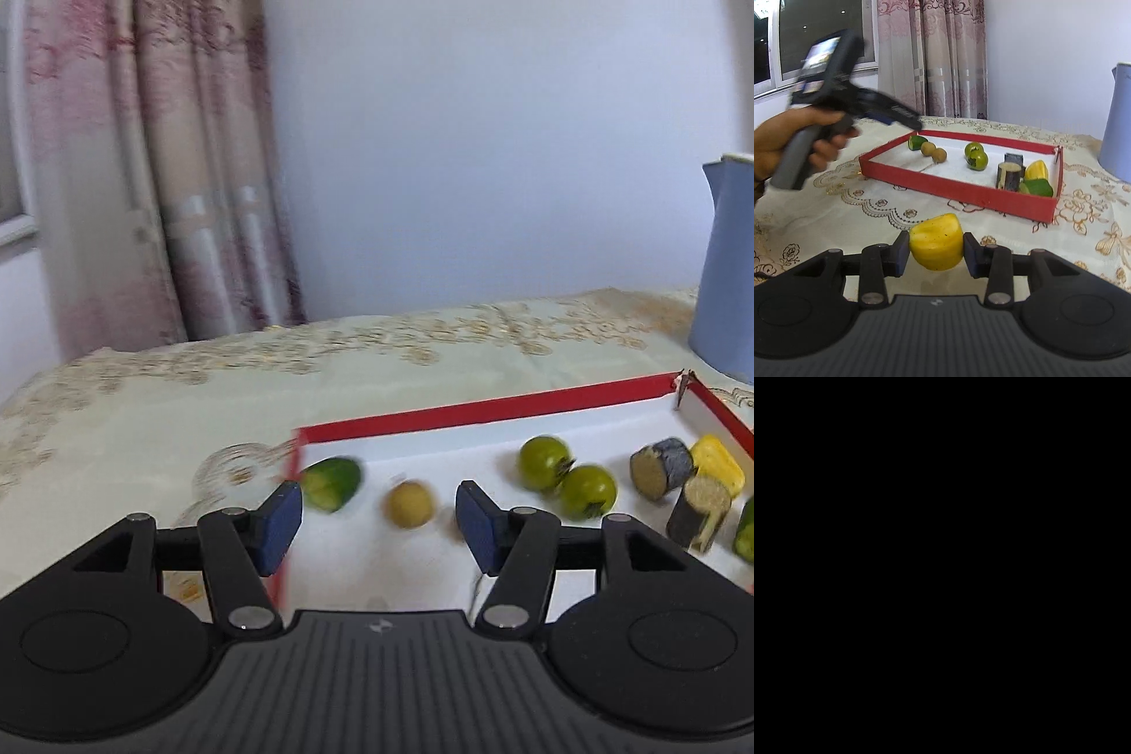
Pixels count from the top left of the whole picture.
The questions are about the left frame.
Who is nearer to the camera, the red-rimmed white tray at pixel column 500, row 407 or the point at column 135, row 564? Return JSON.
Answer:
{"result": "point at column 135, row 564"}
Which one's further back, the point at column 356, row 119 or the yellow chunk at pixel column 720, row 464? Return JSON.
Answer:
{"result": "point at column 356, row 119"}
closer one? the point at column 607, row 477 / the point at column 693, row 266
Return JSON.
Answer:
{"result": "point at column 607, row 477"}
Hey, which is nearer the camera, the round brown fruit at pixel column 410, row 503 or the point at column 119, row 553? Return JSON.
Answer:
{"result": "point at column 119, row 553"}
Where along the depth axis is the point at column 628, row 448, counting from the camera, in cm? Return JSON.
Answer:
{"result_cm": 27.7}
Taking 60 centimetres as the threshold, is the point at column 239, row 380 beyond it from the camera? Return JSON.
Answer:
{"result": false}
